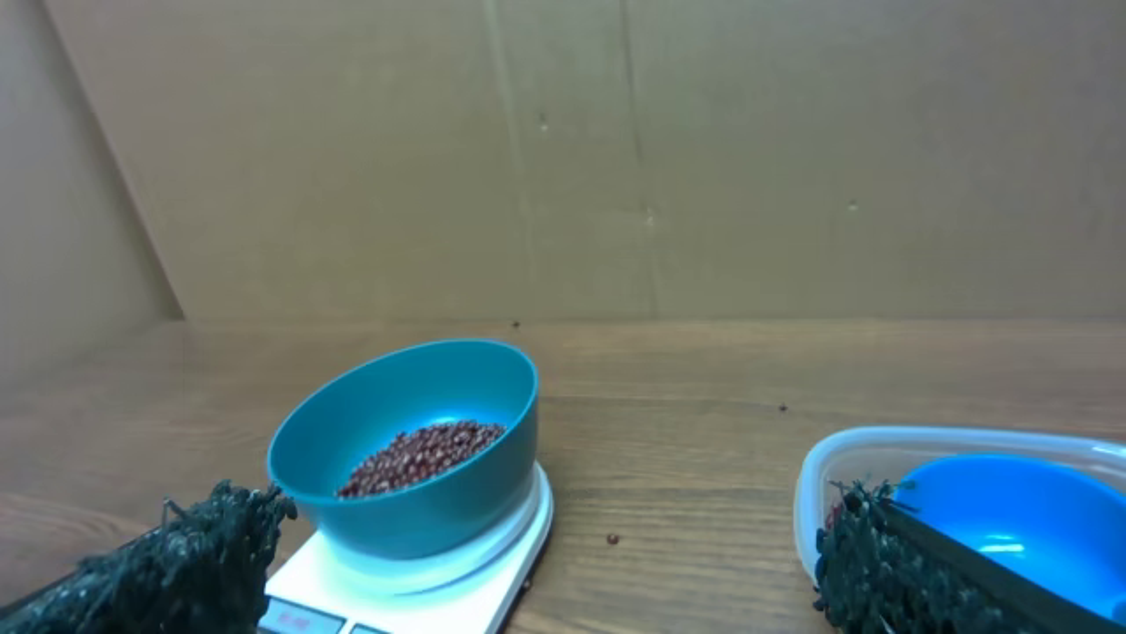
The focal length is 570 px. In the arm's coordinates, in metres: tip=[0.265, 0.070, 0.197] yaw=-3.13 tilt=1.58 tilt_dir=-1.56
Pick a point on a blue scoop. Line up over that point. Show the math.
Blue scoop: at (1033, 513)
Spot straight below the gripper: below the picture
Gap right in the picture ≈ 0.194 m
Gap up in the picture ≈ 0.131 m
Picture right, in the arm's axes = (cos(yaw), sin(yaw)) = (cos(-3.13), sin(-3.13)) = (-1.000, -0.012)
Picture up, in the arm's axes = (-sin(yaw), cos(yaw)) = (0.012, -1.000)
Move = gap right * picture right + gap up * picture up = 0.194 * (-1.000, -0.012) + 0.131 * (0.012, -1.000) = (-0.192, -0.133) m
Goal = tip + move = (0.265, 0.070) + (-0.192, -0.133) = (0.073, -0.063) m
Distance to move = sqrt((-0.192)^2 + (-0.133)^2) = 0.234 m
Lined up before the move (within 0.02 m)? 0.234 >= 0.02, so no
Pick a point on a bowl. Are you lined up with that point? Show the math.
Bowl: at (444, 381)
Spot straight below the gripper: below the picture
Gap right in the picture ≈ -0.114 m
Gap up in the picture ≈ 0.300 m
Picture right, in the arm's axes = (cos(yaw), sin(yaw)) = (cos(-3.13), sin(-3.13)) = (-1.000, -0.012)
Picture up, in the arm's axes = (-sin(yaw), cos(yaw)) = (0.012, -1.000)
Move = gap right * picture right + gap up * picture up = -0.114 * (-1.000, -0.012) + 0.300 * (0.012, -1.000) = (0.118, -0.299) m
Goal = tip + move = (0.265, 0.070) + (0.118, -0.299) = (0.383, -0.229) m
Distance to move = sqrt(0.118^2 + (-0.299)^2) = 0.321 m
Lined up (within 0.02 m)? 0.321 >= 0.02, so no
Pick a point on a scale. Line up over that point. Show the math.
Scale: at (342, 590)
Spot straight below the gripper: below the picture
Gap right in the picture ≈ -0.162 m
Gap up in the picture ≈ 0.163 m
Picture right, in the arm's axes = (cos(yaw), sin(yaw)) = (cos(-3.13), sin(-3.13)) = (-1.000, -0.012)
Picture up, in the arm's axes = (-sin(yaw), cos(yaw)) = (0.012, -1.000)
Move = gap right * picture right + gap up * picture up = -0.162 * (-1.000, -0.012) + 0.163 * (0.012, -1.000) = (0.164, -0.161) m
Goal = tip + move = (0.265, 0.070) + (0.164, -0.161) = (0.429, -0.091) m
Distance to move = sqrt(0.164^2 + (-0.161)^2) = 0.230 m
Lined up before the move (within 0.02 m)? 0.230 >= 0.02, so no
